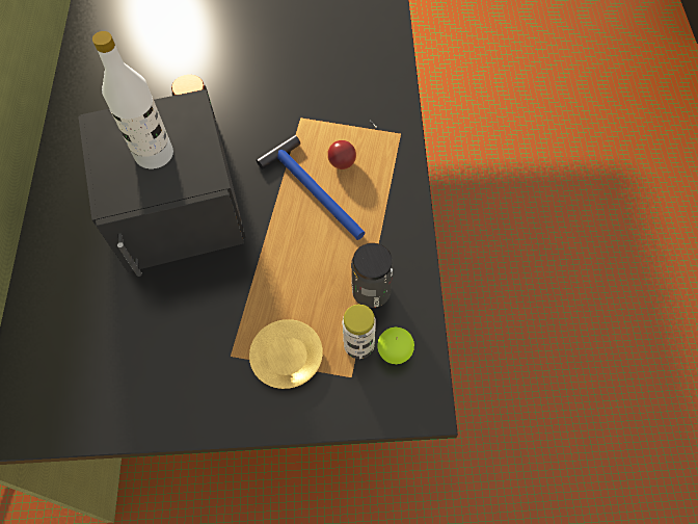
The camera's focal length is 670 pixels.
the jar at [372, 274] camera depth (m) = 1.28
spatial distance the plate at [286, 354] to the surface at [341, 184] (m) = 0.43
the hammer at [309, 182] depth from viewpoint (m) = 1.53
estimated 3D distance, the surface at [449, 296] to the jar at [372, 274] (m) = 1.07
